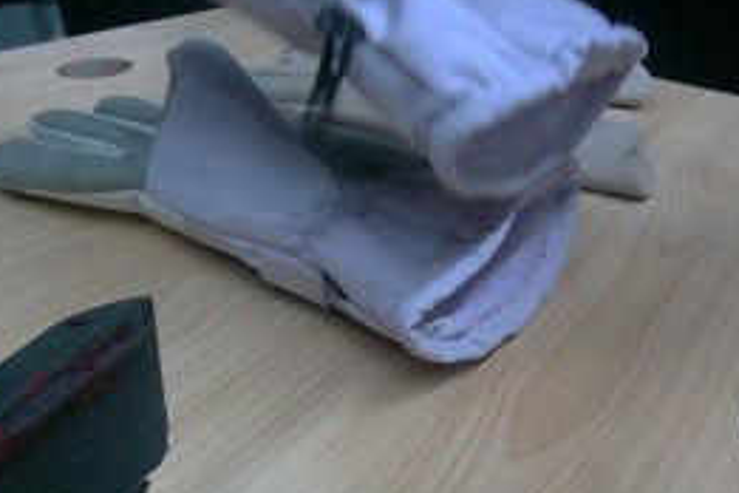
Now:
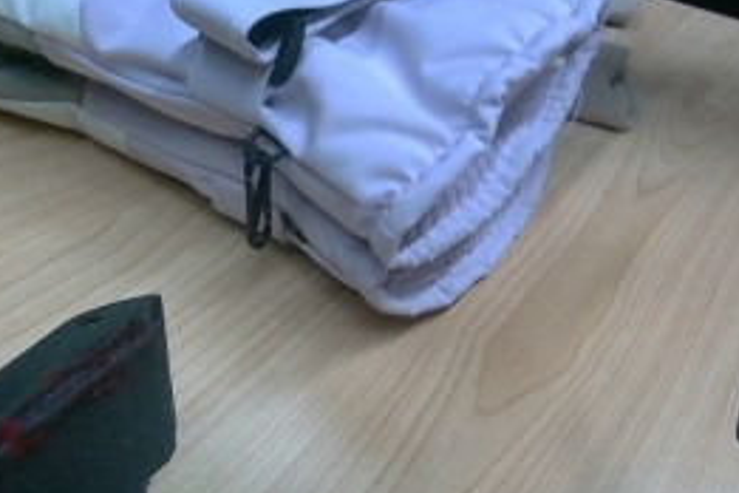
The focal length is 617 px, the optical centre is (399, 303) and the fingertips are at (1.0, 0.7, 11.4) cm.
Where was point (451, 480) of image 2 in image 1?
out of view
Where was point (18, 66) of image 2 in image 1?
[94, 163]
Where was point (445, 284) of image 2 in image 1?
[478, 338]
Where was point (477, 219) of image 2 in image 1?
[508, 278]
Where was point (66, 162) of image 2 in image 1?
[130, 244]
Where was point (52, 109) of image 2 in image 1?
[119, 197]
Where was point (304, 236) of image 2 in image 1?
[344, 293]
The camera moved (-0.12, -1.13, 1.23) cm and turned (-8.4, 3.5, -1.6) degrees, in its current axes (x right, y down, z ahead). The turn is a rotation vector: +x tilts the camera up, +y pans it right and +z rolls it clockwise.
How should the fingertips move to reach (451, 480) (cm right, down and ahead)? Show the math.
In image 1: out of view, so can't triangulate
Depth ≈ 14.3 cm
Right of the camera = (x - centre x) · depth / focal length = (451 - 399) · 14.3 / 617 = 1.2 cm
Down from the camera = (y - centre y) · depth / focal length = (480 - 303) · 14.3 / 617 = 4.1 cm
From the fingertips = (right, down, depth) - fingertips = (1.2, 4.1, 14.3) - (1.0, 0.7, 11.4) = (0.2, 3.4, 2.9) cm
Would closing now pinch that exact spot? no
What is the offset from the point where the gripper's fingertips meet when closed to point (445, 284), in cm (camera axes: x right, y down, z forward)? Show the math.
In image 1: (478, 338)
Lens distortion: small
With the camera's turn undone = (478, 338) rotated by (8.4, -3.5, 1.6) degrees = (440, 249)
Shift in y = 249 - 284 = -35 px
Pixels from centre = 249 - 303 = -54 px
Depth = (focal length · move down - pixels from centre · move ahead) / shift = (617 · (-1.13) - (-54) · 1.23) / (-35) = (-697.21 - (-66.42)) / (-35) = -630.79 / (-35) = 18.0 cm
Right of the camera = (x - centre x) · depth / focal length = (445 - 399) · 18.0 / 617 = 1.3 cm
Down from the camera = (y - centre y) · depth / focal length = (284 - 303) · 18.0 / 617 = -0.6 cm
From the fingertips = (right, down, depth) - fingertips = (1.3, -0.6, 18.0) - (1.0, 0.7, 11.4) = (0.3, -1.3, 6.6) cm
Would closing now pinch that exact spot? no
